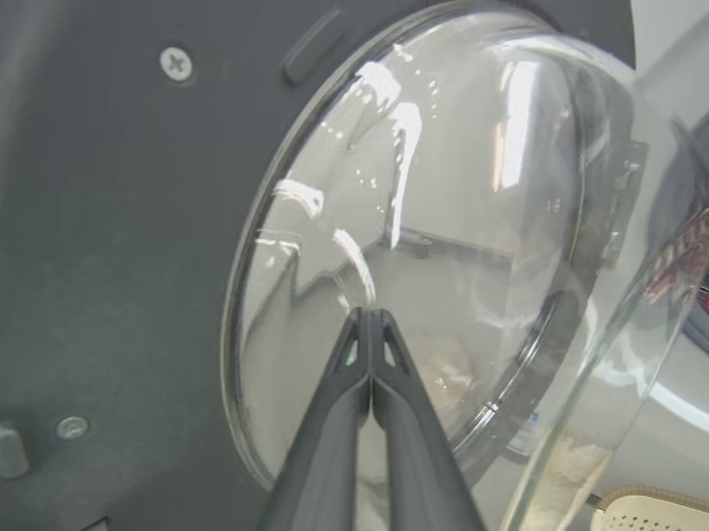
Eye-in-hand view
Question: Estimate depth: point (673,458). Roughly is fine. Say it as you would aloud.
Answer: forty-one centimetres

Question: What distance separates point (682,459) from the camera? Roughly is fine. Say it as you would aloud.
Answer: forty centimetres

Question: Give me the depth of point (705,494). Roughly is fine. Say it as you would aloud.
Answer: thirty-nine centimetres

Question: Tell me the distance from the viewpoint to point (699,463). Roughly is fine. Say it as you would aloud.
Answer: thirty-nine centimetres

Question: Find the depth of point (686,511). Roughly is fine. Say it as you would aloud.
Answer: thirty-nine centimetres

